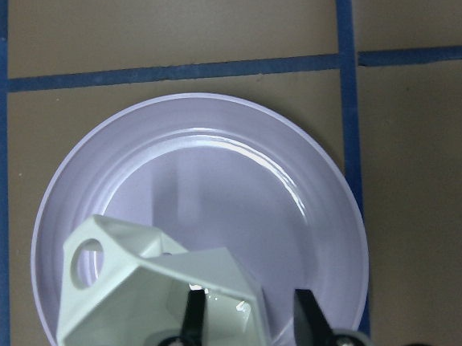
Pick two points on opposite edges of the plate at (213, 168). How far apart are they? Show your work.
Real size: about 19.3 cm
Edge pixels: (37, 217), (364, 235)
Size in pixels = sqrt((364 - 37)^2 + (235 - 217)^2) = 327 px
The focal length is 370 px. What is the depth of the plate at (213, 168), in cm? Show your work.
Depth = focal length * real size / size in pixels = 370 * 19.3 / 327 = 21.8 cm
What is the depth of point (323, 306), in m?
0.220
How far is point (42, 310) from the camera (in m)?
0.226
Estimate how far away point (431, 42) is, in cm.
22.9
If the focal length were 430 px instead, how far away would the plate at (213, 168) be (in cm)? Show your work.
Depth = focal length * real size / size in pixels = 430 * 19.3 / 327 = 25.4 cm
